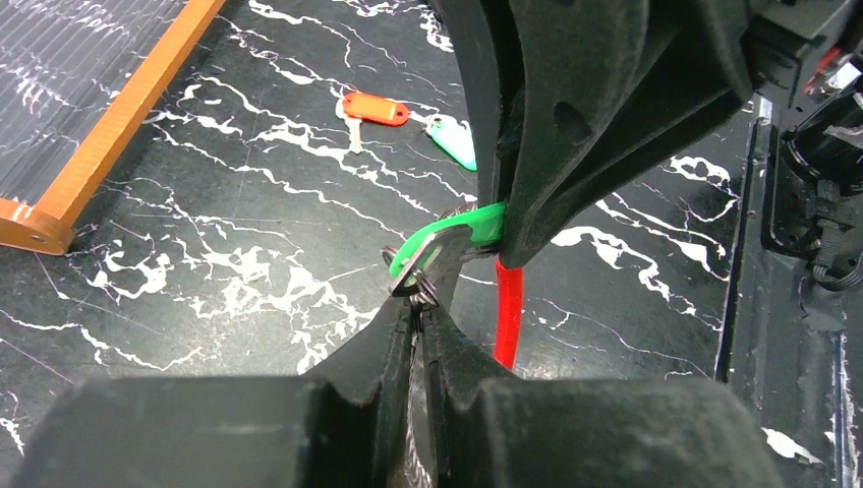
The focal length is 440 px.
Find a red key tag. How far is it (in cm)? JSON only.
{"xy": [366, 107], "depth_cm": 32.2}
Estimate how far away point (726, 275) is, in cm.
28.7
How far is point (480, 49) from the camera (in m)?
0.084
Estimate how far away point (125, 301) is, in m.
0.243
